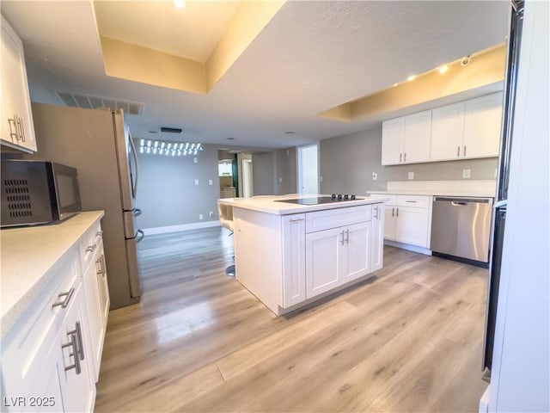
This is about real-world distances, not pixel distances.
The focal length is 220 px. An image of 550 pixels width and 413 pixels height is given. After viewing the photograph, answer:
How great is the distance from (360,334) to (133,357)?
58.6 inches

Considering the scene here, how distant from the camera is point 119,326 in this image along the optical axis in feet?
5.57

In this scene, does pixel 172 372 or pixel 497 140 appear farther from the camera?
pixel 497 140

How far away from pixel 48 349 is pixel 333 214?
5.71 ft

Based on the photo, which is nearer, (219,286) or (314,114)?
(219,286)

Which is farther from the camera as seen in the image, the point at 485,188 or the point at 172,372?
the point at 485,188

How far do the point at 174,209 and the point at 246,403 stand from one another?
14.9 feet

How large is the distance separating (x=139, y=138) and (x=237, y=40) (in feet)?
12.2

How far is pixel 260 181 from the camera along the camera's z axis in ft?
23.8

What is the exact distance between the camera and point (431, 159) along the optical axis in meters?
3.15

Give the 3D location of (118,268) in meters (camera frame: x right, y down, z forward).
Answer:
(-1.36, 0.54, 1.94)

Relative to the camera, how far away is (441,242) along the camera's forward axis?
2.91 meters

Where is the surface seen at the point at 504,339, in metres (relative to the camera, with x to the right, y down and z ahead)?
(0.76, 0.44, 0.74)

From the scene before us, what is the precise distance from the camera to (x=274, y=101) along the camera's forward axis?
8.58 ft

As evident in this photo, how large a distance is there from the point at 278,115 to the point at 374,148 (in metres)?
1.99

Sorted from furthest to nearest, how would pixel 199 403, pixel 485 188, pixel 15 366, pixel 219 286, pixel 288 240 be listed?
pixel 485 188 → pixel 219 286 → pixel 288 240 → pixel 199 403 → pixel 15 366

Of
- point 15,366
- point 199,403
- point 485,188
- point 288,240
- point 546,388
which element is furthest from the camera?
point 485,188

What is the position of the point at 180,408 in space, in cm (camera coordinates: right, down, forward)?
(-46, 97, 108)

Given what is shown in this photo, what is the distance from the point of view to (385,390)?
1159mm

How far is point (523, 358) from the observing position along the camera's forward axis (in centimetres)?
70

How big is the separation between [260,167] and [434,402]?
21.6 feet

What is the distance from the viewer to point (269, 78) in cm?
203

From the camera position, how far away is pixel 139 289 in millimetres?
2094
